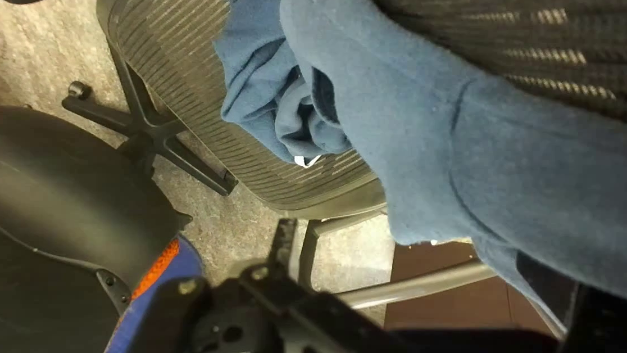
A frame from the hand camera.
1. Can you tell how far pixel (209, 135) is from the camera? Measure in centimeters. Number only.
80.8
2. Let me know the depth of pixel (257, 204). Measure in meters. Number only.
1.505
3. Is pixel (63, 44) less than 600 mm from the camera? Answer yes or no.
no
